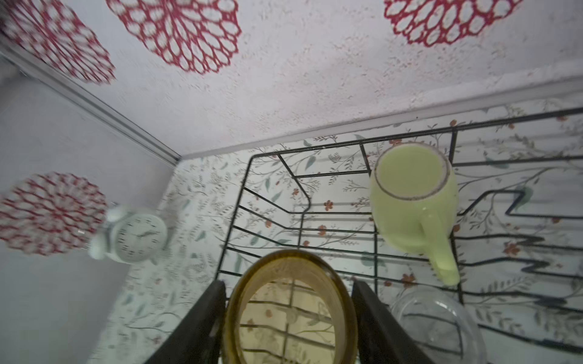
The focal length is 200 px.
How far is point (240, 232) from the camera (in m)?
0.41
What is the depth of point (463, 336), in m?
0.14
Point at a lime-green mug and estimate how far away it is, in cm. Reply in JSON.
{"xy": [414, 186], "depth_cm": 17.1}
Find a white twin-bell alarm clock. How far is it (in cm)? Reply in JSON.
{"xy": [130, 238], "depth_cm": 42.8}
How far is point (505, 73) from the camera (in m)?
0.30
